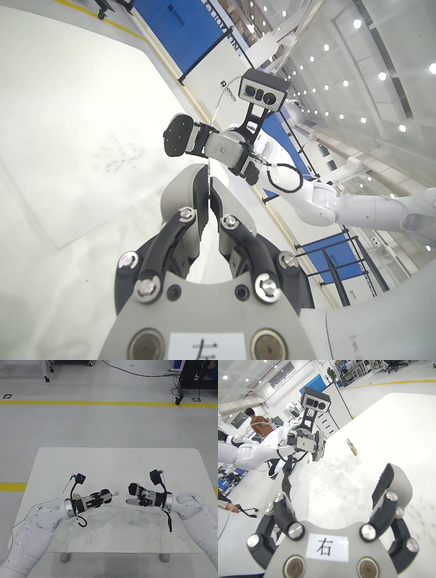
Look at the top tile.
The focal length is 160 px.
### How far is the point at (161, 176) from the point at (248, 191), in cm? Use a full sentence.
The point at (161, 176) and the point at (248, 191) are 311.3 cm apart.

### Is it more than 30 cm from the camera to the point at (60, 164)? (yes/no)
no

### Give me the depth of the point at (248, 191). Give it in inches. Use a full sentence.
From where the picture was taken, the point at (248, 191) is about 131.4 in away.

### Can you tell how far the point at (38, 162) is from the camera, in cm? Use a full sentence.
The point at (38, 162) sits 18.3 cm from the camera.

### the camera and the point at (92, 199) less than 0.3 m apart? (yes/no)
yes

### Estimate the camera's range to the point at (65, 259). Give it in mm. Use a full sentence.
The camera is separated from the point at (65, 259) by 170 mm.

